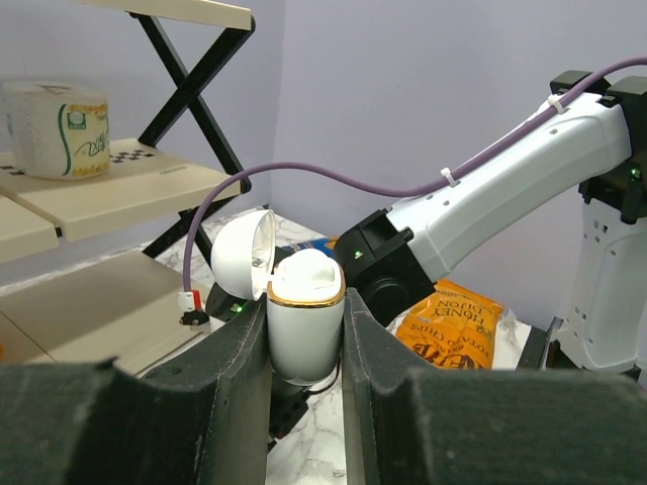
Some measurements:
0.07 m — is the white charging case seen at (303, 344) closer than that to the camera? Answer yes or no.

no

0.06 m — is the point at (225, 368) closer than that to the camera? Answer yes or no.

no

0.14 m — is the point at (359, 422) closer than that to the camera? Answer yes or no.

yes

